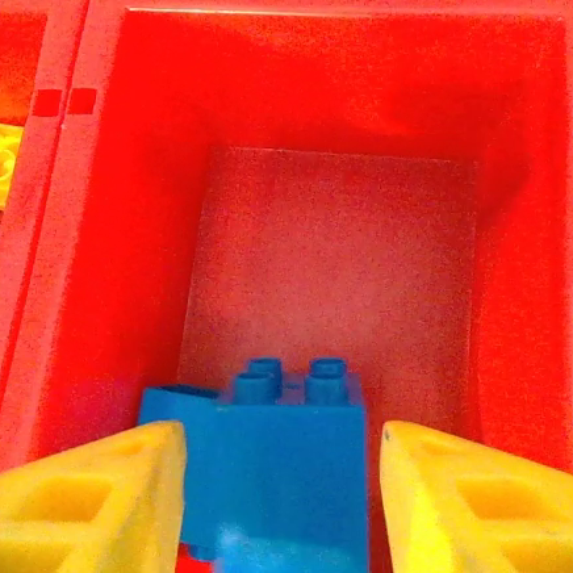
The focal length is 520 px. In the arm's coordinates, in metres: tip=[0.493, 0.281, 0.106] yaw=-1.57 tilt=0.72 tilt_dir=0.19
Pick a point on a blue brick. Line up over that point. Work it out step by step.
Blue brick: at (267, 501)
Spot straight below the gripper: (305, 432)
Offset right in the image ≈ -0.009 m
Offset up in the image ≈ -0.017 m
Image right, in the arm's axes = (cos(yaw), sin(yaw)) = (cos(-1.57), sin(-1.57)) = (0.001, -1.000)
Image up, in the arm's axes = (-sin(yaw), cos(yaw)) = (1.000, 0.001)
Move = offset right · image right + offset up · image up = -0.009 · (0.001, -1.000) + (-0.017) · (1.000, 0.001) = (-0.017, 0.009) m
Goal = tip + move = (0.493, 0.281) + (-0.017, 0.009) = (0.476, 0.290) m
Distance to move = √((-0.017)² + 0.009²) = 0.019 m
Lined up before moving (within 0.02 m)? 0.019 < 0.02, so yes
